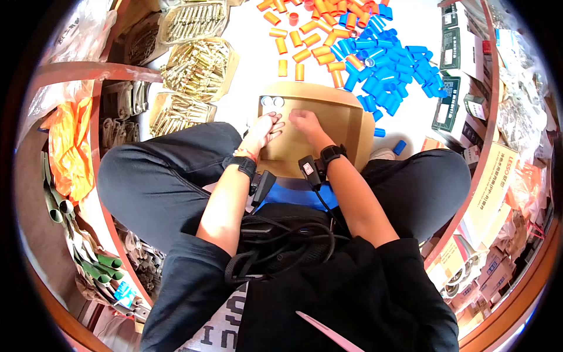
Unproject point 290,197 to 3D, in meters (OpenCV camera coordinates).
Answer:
(0.004, 0.048, 0.448)

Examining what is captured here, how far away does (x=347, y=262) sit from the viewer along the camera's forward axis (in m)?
0.185

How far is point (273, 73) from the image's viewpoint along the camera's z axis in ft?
1.461

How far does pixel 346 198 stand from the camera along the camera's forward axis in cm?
28.7

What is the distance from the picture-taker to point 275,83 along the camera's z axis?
17.94 inches

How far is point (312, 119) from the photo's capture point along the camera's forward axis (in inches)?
15.56

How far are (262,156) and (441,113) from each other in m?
0.685

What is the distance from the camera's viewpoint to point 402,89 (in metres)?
0.430

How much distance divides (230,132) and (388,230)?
0.397 metres

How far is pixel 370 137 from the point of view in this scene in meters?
0.488

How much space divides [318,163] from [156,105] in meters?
0.518

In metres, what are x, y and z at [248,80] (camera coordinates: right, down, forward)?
(-0.117, -0.281, 0.456)

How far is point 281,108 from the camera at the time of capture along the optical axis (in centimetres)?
50.0

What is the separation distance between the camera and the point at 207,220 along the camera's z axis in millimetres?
218

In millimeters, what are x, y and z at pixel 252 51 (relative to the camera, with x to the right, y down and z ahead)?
(-106, -373, 425)

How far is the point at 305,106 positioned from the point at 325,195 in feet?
1.072
